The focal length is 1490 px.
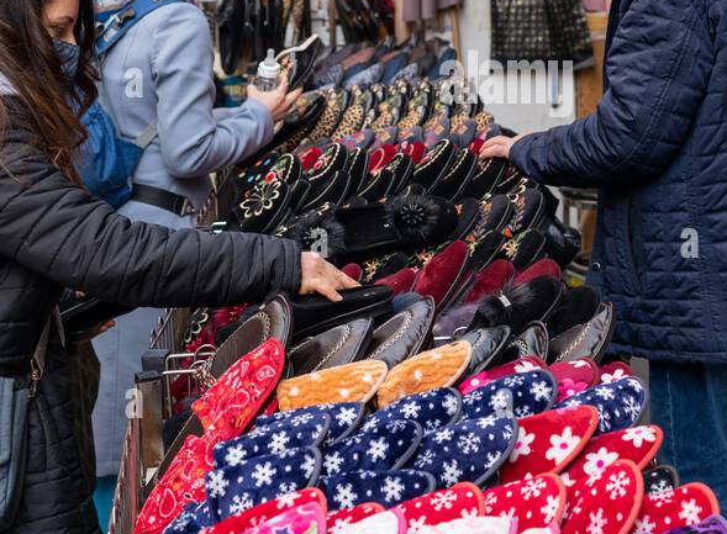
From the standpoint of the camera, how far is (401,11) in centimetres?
618

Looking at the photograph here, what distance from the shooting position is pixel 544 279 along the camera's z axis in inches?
108

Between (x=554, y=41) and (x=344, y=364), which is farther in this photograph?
(x=554, y=41)

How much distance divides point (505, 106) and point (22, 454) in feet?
14.5

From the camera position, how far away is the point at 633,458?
6.95 feet

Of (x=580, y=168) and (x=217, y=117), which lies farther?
(x=217, y=117)

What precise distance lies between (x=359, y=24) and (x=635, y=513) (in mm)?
4513

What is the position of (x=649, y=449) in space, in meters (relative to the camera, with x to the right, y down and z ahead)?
(0.41, 0.26, 2.12)

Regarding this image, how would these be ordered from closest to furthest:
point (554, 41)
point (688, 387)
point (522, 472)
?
point (522, 472), point (688, 387), point (554, 41)

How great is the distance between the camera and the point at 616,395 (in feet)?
7.40

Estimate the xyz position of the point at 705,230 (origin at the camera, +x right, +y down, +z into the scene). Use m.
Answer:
(0.69, -0.07, 2.97)

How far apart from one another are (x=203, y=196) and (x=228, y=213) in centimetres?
8

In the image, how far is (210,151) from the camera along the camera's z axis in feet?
11.6

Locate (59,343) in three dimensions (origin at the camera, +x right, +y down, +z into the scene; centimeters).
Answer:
(-52, 13, 266)

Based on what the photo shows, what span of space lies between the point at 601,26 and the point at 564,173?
3.55 m

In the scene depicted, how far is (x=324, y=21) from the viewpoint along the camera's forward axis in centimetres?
692

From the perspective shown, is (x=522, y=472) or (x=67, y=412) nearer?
(x=522, y=472)

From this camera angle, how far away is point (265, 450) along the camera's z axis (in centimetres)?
213

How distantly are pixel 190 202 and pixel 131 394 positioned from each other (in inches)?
40.7

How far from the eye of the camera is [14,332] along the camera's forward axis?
2.48 m

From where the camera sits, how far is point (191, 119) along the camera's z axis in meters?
3.53

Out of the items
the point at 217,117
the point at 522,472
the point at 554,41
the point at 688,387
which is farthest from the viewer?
the point at 554,41

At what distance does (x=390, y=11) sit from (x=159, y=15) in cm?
298
